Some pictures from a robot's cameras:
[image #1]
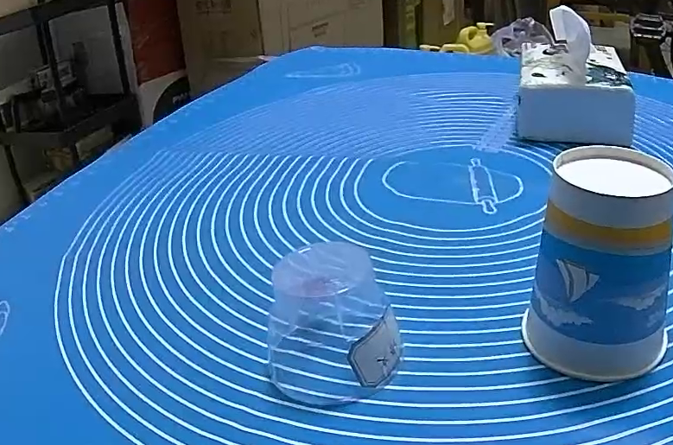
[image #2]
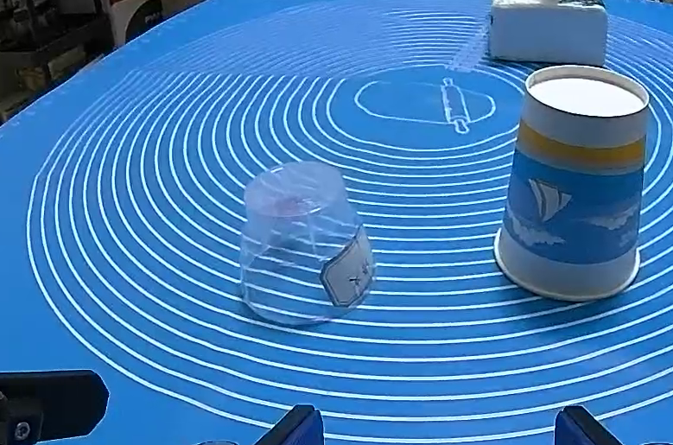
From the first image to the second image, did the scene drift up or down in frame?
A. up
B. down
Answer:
A
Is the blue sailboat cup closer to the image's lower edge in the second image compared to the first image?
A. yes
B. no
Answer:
B
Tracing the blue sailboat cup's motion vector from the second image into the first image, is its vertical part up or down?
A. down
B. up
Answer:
A
